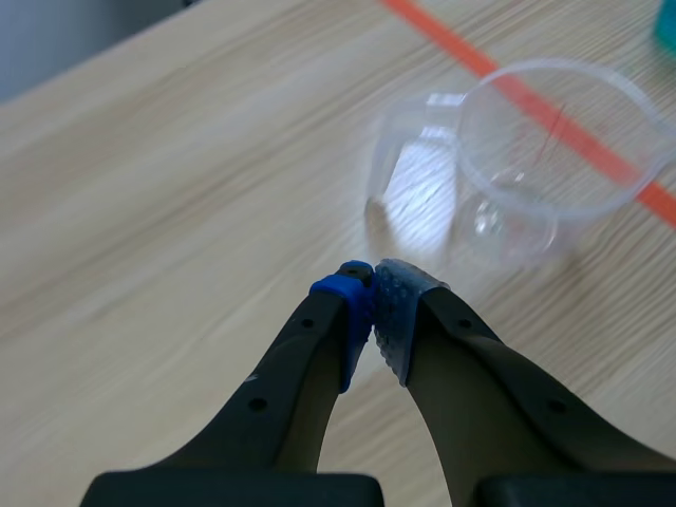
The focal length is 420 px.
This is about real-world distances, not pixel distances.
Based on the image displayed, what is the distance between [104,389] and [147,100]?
0.242 metres

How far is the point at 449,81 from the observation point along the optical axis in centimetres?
32.8

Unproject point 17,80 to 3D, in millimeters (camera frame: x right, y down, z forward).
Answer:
(-461, -258, 585)

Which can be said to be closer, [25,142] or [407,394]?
[407,394]

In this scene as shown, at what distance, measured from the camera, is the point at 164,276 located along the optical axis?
283mm

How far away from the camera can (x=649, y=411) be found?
218mm

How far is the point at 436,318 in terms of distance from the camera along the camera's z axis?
89 millimetres

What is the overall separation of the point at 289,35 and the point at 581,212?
286 millimetres

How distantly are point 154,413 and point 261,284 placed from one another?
0.099m

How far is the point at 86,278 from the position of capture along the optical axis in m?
0.288

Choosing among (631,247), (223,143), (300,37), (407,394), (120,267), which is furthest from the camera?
(300,37)

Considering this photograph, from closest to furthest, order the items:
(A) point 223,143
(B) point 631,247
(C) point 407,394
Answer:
1. (C) point 407,394
2. (B) point 631,247
3. (A) point 223,143

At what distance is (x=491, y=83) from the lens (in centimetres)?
32.3

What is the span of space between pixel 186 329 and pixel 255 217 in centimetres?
8.9

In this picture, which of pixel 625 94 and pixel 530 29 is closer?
pixel 625 94

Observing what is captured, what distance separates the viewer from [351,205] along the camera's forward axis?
0.953 ft

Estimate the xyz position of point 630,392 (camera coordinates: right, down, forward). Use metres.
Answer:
(0.156, 0.071, 0.222)

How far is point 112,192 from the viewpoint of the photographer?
318 mm

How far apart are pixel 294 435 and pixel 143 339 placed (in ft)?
0.772

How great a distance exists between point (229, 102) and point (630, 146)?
304mm

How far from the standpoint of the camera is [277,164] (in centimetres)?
31.3

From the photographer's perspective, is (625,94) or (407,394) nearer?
(407,394)

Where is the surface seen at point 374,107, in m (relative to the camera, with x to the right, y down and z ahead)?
(0.026, -0.121, 0.326)
